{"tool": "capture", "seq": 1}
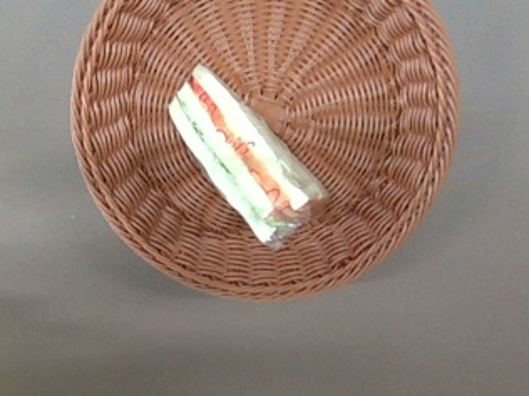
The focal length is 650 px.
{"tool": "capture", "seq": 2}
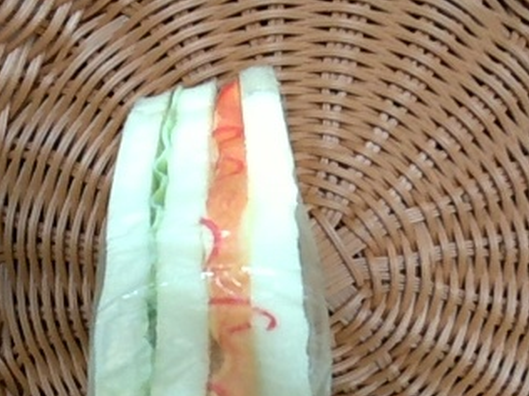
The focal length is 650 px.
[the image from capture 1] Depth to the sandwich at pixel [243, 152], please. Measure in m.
0.470 m

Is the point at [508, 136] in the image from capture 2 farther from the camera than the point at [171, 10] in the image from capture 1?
No

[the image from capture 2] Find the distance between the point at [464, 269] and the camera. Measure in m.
0.221 m

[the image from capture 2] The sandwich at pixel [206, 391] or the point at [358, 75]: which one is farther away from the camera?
The point at [358, 75]

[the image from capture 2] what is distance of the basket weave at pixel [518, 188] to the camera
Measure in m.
0.221 m

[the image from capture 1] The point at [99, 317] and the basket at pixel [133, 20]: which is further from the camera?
The point at [99, 317]

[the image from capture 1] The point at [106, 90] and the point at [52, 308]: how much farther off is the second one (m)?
0.091 m

